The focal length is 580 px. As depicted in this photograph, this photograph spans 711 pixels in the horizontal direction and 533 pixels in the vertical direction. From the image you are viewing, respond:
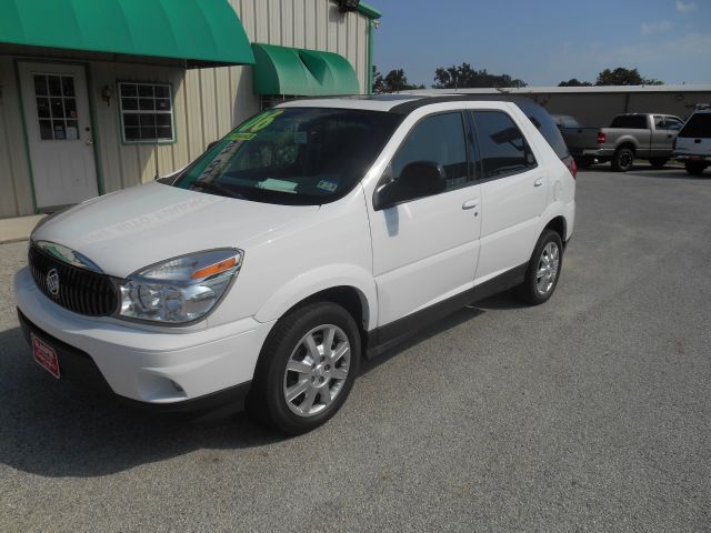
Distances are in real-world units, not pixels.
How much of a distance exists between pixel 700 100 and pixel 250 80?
25300 mm

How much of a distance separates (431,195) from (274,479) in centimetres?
198

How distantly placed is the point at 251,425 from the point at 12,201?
23.8ft

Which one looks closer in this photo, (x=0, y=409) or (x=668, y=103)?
(x=0, y=409)

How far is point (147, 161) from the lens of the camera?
10281mm

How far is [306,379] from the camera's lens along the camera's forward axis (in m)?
3.17

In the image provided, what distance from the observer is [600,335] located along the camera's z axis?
4.88m

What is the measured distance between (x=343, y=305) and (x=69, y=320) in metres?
1.47

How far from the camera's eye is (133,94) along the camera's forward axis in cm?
989

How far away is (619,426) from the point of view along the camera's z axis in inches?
136

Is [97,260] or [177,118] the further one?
[177,118]

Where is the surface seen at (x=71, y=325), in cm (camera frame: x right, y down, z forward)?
(-137, 29, 280)

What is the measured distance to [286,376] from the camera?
3.07 m

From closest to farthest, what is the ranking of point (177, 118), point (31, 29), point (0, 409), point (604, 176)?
point (0, 409), point (31, 29), point (177, 118), point (604, 176)

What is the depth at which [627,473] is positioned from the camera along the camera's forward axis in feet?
9.82

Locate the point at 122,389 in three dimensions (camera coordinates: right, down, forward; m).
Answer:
(-1.08, 0.57, 2.68)

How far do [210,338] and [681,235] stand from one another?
8.76 m

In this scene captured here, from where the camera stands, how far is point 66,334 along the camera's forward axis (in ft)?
9.15

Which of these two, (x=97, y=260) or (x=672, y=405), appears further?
(x=672, y=405)

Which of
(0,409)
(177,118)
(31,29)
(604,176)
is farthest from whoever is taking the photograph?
(604,176)

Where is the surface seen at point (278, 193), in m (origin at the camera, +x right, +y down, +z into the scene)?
(-0.45, -0.43, 3.41)

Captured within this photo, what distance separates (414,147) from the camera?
377cm

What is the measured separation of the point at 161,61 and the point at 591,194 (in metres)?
9.82
